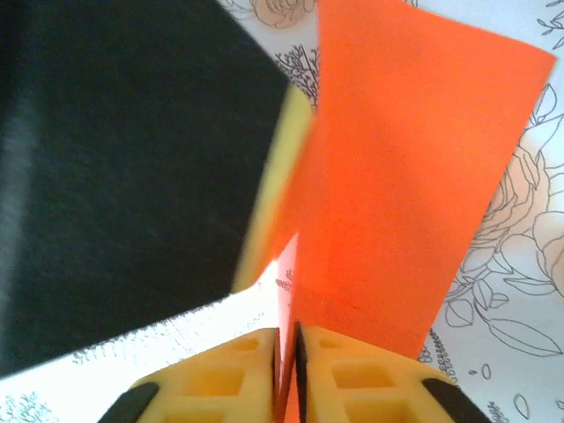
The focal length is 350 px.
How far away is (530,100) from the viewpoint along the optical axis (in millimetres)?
112

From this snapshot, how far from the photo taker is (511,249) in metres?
0.110

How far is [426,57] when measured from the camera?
12.1 centimetres

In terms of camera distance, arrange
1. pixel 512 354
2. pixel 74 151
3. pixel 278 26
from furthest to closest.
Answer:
pixel 278 26 > pixel 512 354 > pixel 74 151

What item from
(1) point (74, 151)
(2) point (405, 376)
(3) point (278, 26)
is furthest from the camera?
(3) point (278, 26)

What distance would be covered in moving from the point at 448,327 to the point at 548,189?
0.054m

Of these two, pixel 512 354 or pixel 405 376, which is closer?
pixel 405 376

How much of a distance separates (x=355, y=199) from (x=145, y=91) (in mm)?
93

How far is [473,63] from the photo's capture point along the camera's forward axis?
117 millimetres

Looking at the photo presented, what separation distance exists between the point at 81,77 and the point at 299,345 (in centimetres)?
6.9

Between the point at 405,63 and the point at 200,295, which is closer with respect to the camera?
the point at 200,295

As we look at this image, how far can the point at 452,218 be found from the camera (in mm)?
115

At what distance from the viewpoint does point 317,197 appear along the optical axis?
0.125 m

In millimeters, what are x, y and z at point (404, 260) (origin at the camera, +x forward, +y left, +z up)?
(117, -41, -17)

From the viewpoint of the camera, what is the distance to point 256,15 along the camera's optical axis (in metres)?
0.144

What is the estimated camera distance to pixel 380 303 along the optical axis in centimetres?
11.7

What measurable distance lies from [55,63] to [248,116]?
0.023m

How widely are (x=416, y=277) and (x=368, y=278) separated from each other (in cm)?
1.6

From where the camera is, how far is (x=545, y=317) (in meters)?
0.105

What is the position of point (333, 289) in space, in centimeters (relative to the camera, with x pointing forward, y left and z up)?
(12.1, -1.7, -2.7)

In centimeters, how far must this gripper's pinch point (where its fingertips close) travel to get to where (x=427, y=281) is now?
5.3

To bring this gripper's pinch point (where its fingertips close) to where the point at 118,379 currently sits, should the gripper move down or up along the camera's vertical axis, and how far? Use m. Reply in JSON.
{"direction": "down", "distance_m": 0.036}

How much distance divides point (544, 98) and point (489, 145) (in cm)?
2.2

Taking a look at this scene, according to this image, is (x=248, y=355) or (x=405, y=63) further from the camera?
(x=405, y=63)

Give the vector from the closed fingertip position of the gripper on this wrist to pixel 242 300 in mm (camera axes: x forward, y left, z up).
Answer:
(40, 17, 1)

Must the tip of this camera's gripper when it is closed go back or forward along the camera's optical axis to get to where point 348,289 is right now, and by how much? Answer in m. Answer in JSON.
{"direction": "forward", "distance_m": 0.026}

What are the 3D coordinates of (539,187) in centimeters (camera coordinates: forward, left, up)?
(10.9, -8.2, 0.8)
